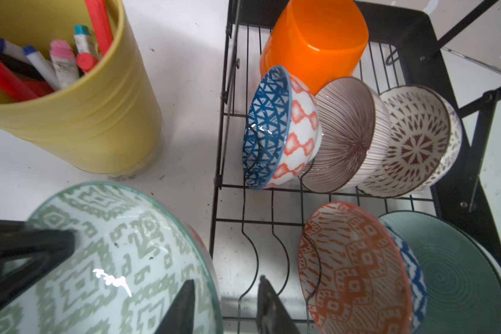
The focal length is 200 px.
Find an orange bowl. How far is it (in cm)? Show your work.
Position in the image: (313, 40)
Edges: (274, 27), (361, 56)
Size in pixels = sqrt((361 - 274)^2 + (56 - 27)^2) = 92 px
Physical size ≈ 9.9 cm
Depth = focal length * physical size / size in pixels = 200 * 9.9 / 92 = 21.5 cm
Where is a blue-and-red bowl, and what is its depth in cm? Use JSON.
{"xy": [267, 129], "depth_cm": 25.6}
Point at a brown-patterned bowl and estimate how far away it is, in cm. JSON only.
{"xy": [416, 142], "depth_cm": 22.2}
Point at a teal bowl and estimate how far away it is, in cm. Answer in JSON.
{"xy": [452, 284], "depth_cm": 16.6}
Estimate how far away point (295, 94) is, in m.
0.16
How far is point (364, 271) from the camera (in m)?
0.20
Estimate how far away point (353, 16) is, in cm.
21.7
